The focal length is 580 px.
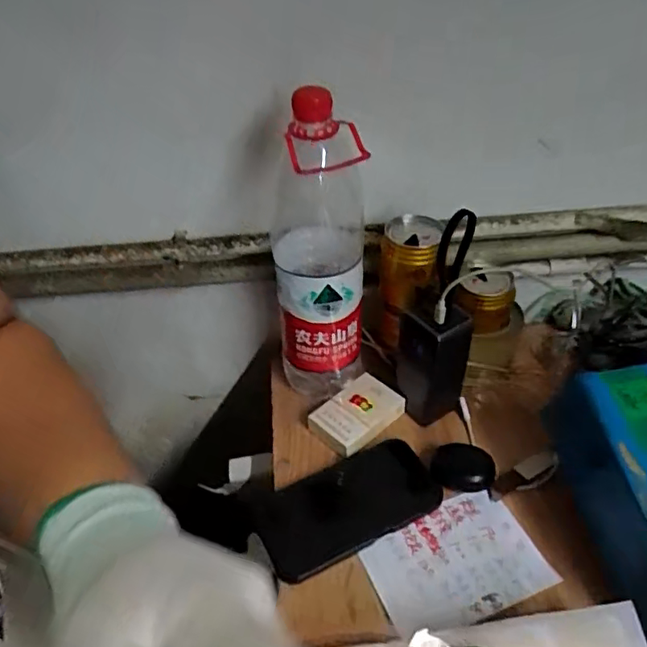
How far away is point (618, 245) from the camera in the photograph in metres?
0.657

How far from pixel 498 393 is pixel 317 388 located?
208 mm

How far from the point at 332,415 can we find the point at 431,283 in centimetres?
16.8

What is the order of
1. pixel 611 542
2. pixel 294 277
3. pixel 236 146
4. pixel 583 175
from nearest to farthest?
pixel 611 542 < pixel 294 277 < pixel 236 146 < pixel 583 175

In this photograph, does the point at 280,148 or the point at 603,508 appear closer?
the point at 603,508

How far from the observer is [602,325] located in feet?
2.243

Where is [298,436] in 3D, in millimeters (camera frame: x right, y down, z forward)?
(-26, 118, 606)

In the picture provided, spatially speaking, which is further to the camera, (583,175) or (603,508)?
(583,175)

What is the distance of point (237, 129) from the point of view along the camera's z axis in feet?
1.890

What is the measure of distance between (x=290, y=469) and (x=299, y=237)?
230mm

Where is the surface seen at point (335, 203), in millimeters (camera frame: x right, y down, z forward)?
(11, -117, 569)

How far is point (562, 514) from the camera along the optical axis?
1.669 feet

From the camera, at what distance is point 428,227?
577 millimetres

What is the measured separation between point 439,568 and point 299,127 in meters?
0.387

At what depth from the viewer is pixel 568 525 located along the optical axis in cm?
50.1

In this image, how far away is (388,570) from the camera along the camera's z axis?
50.0cm

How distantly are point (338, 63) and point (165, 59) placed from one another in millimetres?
204

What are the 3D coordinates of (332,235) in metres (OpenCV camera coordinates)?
(0.009, -0.089, 0.583)

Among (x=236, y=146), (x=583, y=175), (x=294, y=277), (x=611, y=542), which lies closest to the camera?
(x=611, y=542)

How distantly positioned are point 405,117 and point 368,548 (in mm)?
384

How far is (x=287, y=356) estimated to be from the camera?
61.8 cm

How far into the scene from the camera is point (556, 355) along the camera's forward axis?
26.75 inches

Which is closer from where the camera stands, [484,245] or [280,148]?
[280,148]
